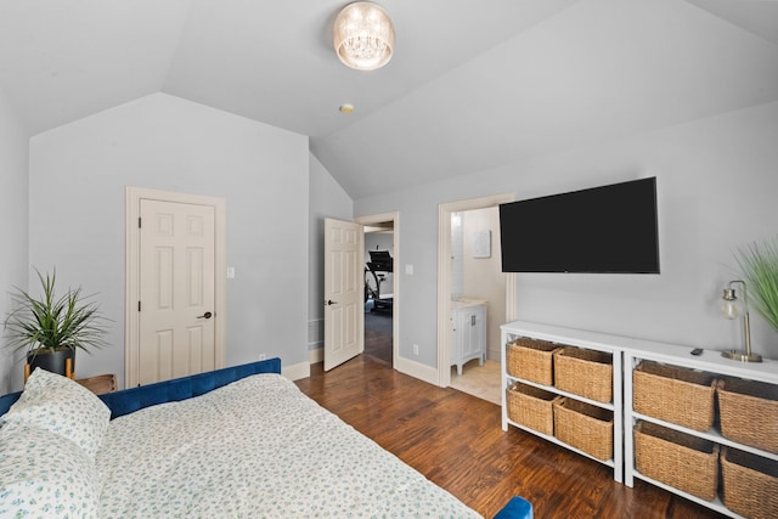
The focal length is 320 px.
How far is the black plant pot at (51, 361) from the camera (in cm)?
189.6
